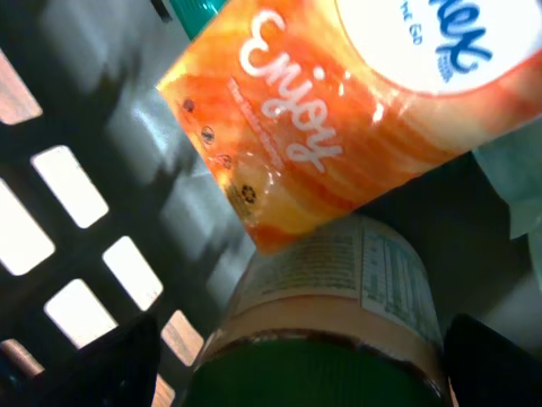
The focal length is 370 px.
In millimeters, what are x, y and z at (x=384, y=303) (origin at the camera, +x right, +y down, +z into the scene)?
(26, 23, 82)

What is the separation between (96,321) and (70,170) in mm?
47

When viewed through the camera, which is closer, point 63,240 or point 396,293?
point 396,293

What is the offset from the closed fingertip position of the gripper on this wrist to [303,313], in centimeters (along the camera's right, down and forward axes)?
(0.1, -1.0, -1.7)

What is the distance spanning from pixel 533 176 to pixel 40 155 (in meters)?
0.136

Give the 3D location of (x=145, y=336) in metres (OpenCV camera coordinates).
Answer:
(-0.031, 0.033, 0.092)

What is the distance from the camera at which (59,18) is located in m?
0.117

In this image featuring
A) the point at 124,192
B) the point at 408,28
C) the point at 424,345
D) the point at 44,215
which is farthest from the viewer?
the point at 124,192

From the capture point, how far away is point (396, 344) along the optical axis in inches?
2.88

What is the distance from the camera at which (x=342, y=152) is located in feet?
0.234

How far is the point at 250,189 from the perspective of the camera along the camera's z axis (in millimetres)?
86

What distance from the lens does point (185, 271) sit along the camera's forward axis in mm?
146

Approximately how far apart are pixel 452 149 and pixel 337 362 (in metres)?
0.045

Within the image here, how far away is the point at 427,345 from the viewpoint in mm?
80

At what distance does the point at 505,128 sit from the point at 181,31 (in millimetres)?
94

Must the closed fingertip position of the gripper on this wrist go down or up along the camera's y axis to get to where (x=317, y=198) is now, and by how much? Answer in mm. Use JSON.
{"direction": "up", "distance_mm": 35}

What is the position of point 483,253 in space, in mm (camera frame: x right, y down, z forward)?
(71, 17, 117)

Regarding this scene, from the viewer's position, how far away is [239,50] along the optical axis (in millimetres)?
74

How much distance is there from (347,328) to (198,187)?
0.083m

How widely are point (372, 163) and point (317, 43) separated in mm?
24

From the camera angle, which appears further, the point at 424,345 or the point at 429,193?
the point at 429,193

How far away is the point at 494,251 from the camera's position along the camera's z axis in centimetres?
11.5

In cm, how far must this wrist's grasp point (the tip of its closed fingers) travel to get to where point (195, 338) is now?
6.6

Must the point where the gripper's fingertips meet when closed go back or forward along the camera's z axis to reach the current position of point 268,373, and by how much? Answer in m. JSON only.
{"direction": "back", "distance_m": 0.025}

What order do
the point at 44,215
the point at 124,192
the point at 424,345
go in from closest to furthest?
the point at 424,345 < the point at 44,215 < the point at 124,192

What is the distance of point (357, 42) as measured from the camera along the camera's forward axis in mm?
63

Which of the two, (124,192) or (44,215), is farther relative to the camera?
(124,192)
